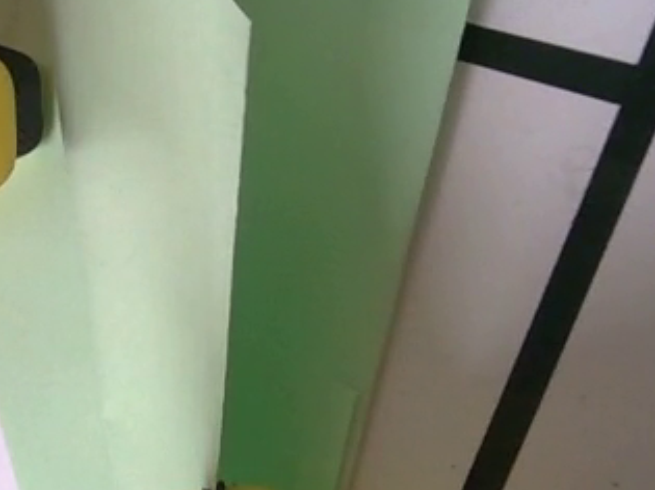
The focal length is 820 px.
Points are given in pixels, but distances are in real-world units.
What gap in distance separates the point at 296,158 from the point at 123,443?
0.168 ft

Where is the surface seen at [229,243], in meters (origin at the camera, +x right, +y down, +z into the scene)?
(-0.013, 0.000, 0.107)

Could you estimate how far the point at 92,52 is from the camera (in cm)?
12.0

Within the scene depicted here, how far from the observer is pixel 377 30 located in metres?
0.096

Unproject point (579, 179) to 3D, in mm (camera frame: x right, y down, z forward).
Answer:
(25, -7, 86)

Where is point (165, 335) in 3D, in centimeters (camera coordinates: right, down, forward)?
(-2.3, 1.3, 11.4)

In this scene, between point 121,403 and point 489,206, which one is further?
point 121,403

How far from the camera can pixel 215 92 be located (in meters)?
0.107

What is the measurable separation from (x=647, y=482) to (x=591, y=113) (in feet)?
0.119

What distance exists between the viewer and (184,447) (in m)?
0.112

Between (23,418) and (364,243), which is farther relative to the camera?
(23,418)

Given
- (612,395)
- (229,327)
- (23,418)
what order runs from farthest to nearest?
1. (23,418)
2. (229,327)
3. (612,395)

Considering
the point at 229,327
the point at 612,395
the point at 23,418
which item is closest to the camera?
the point at 612,395

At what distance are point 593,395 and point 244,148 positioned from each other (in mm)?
49

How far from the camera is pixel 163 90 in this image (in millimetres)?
112

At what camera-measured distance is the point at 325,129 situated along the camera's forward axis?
10.0 cm

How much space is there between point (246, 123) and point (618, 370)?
2.02 inches

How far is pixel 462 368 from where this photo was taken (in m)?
0.094

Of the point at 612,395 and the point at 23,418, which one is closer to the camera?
the point at 612,395

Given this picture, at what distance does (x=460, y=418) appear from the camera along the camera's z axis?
94mm

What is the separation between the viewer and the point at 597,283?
8.6 cm

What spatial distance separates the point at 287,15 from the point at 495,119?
1.14 inches
